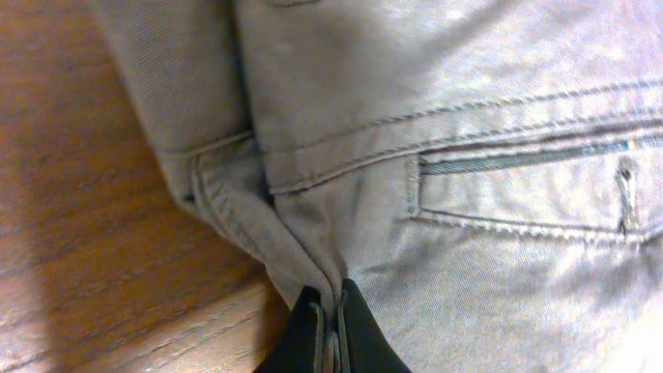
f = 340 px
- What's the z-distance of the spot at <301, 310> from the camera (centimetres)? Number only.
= 7.7
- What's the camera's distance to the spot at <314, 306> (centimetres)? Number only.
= 7.9
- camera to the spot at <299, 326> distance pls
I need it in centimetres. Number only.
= 7.0
